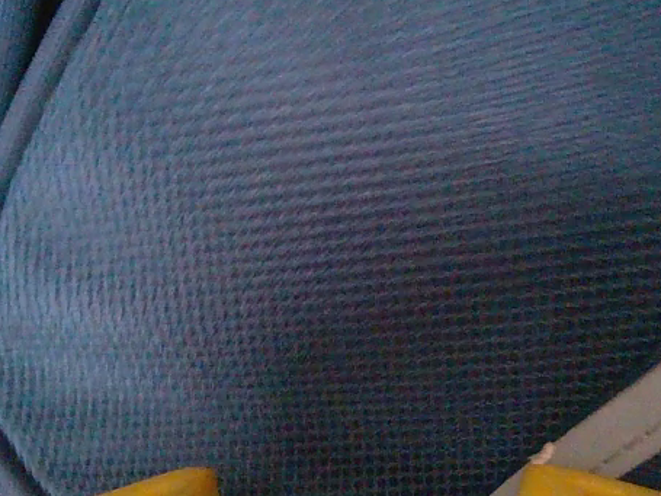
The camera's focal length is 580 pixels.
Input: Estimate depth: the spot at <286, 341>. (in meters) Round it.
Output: 0.10 m
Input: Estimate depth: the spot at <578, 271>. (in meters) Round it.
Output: 0.09 m
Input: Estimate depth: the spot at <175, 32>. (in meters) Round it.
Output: 0.10 m
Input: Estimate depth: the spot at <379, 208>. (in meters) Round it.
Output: 0.09 m
